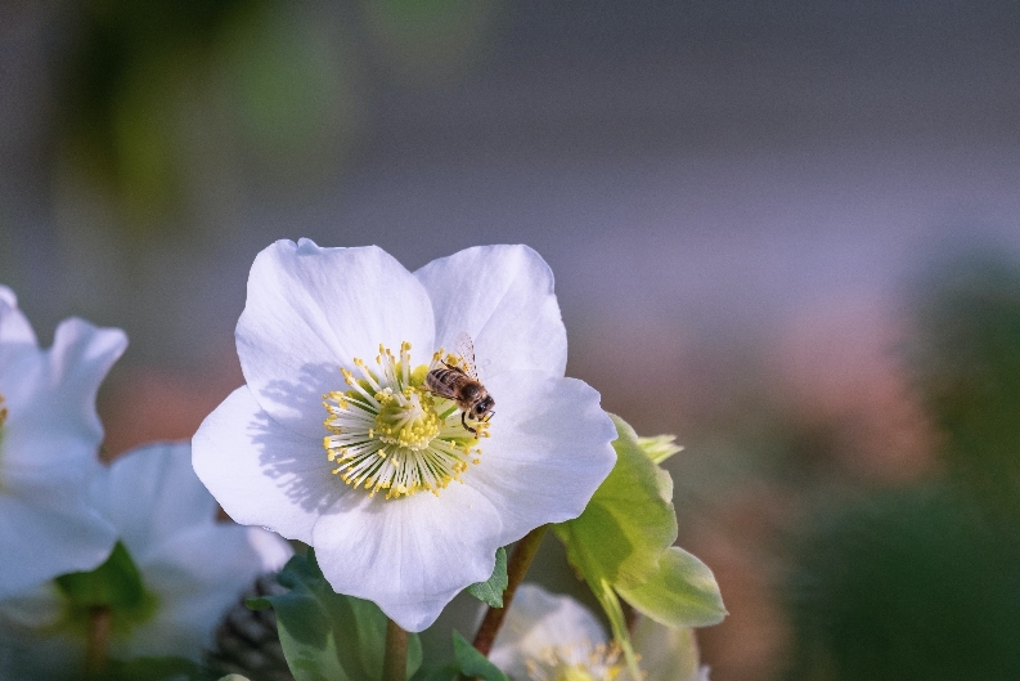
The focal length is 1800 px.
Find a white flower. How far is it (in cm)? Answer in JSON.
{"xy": [390, 421], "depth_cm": 31.9}
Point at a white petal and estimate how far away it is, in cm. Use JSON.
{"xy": [324, 325], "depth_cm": 30.7}
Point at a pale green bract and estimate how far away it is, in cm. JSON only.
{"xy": [639, 546], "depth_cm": 27.9}
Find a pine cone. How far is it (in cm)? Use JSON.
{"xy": [255, 645], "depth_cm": 30.5}
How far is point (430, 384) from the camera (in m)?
0.314
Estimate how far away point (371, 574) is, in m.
0.274
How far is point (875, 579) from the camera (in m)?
0.253
